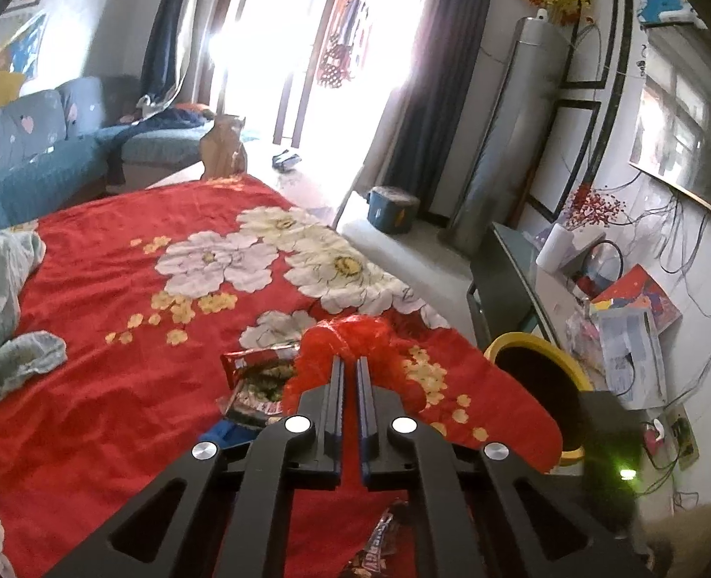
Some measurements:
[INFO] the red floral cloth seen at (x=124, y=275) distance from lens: 29 centimeters
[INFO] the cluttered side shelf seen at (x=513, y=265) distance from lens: 105 centimeters
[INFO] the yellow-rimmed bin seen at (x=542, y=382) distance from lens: 51 centimeters
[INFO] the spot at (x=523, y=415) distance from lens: 27 centimeters
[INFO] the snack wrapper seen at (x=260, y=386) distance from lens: 23 centimeters
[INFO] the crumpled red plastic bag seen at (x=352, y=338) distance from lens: 14 centimeters
